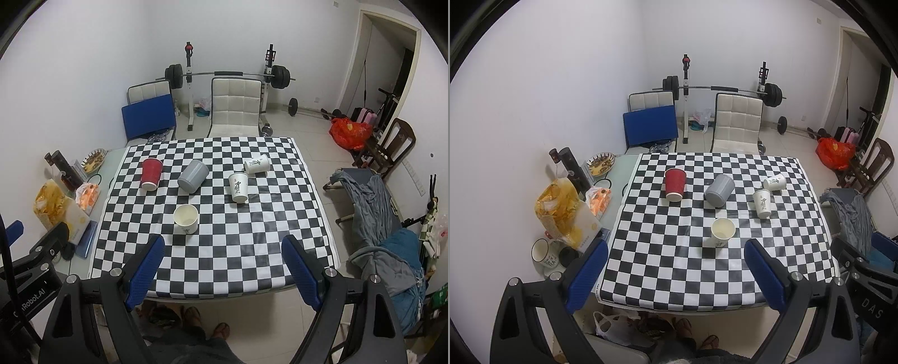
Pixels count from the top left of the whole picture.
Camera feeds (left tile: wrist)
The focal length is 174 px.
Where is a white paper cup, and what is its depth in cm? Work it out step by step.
Position in the image: (186, 218)
Edges: (173, 219), (199, 219)
Apparent size = 199 - 173 = 26 px
Physical size: about 7.8 cm
Depth = focal length * physical size / apparent size = 174 * 7.8 / 26 = 52.2 cm
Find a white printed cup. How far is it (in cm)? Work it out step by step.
Position in the image: (239, 187)
Edges: (238, 172), (238, 203)
Apparent size = 203 - 172 = 31 px
Physical size: about 11.1 cm
Depth = focal length * physical size / apparent size = 174 * 11.1 / 31 = 62.3 cm
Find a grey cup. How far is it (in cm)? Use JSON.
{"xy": [193, 176], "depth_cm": 60.9}
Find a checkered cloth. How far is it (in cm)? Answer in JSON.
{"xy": [252, 252], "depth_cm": 52.2}
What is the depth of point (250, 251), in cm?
52.5
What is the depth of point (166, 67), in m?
1.858
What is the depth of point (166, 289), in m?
0.442
